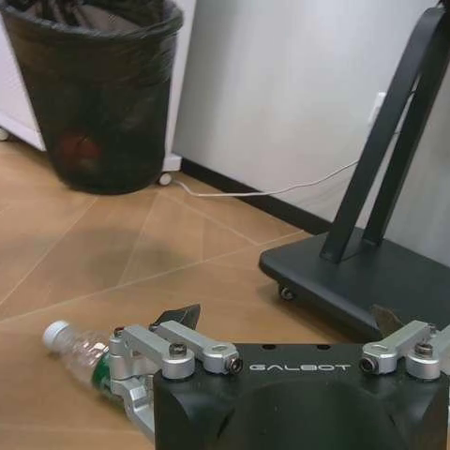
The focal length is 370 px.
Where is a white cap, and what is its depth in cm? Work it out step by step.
Pixel: (55, 327)
Endpoints: (46, 346), (61, 320)
Apparent size = sqrt((61 - 46)**2 + (346 - 320)**2) = 30 px
True size ~ 3.4 cm
Depth = focal length * true size / apparent size = 370 * 3.4 / 30 = 41.9 cm
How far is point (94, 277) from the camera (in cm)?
63.9
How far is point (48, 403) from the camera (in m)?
0.398
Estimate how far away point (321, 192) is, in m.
1.073
